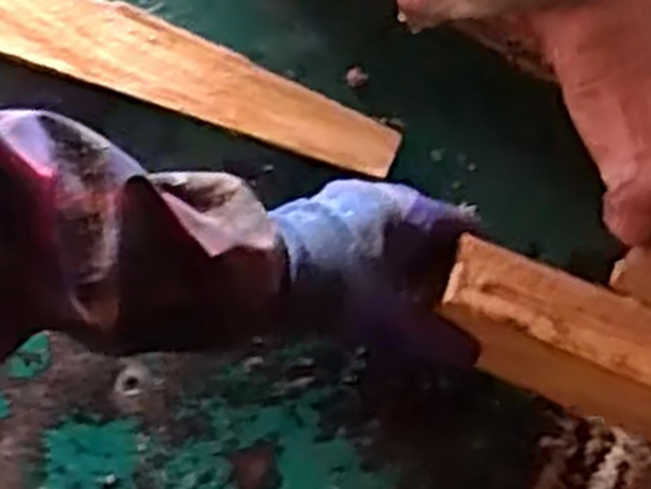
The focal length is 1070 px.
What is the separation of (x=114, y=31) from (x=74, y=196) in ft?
0.789

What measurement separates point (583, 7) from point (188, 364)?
265mm

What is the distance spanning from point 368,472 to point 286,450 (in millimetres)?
44

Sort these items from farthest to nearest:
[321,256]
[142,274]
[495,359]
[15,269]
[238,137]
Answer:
[238,137] → [495,359] → [321,256] → [142,274] → [15,269]

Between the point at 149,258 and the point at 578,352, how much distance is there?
0.199 meters

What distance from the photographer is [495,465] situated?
0.580m

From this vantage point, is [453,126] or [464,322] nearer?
[464,322]

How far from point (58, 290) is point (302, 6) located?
32.8 cm

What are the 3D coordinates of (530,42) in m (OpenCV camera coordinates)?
(0.115, -0.115, 0.622)

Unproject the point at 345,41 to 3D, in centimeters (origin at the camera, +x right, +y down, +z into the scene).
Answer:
(1.2, -12.7, 67.3)

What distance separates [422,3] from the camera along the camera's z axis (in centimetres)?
53.8

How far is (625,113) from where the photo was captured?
499mm

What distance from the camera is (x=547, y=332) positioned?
496 mm

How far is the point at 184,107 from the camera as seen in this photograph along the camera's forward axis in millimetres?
618

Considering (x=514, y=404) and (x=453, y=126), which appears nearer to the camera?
(x=514, y=404)

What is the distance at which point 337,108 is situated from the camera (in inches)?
24.29

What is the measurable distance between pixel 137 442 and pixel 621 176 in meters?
0.271

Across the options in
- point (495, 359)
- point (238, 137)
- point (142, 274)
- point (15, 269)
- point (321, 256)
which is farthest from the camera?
point (238, 137)

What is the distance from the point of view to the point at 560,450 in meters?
0.589

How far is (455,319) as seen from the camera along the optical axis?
1.679ft

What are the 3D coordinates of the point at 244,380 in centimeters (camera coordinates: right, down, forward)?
(-4.4, 7.3, 57.4)

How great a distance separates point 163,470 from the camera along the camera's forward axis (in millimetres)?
549

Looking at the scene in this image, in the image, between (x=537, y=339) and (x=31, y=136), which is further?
(x=537, y=339)
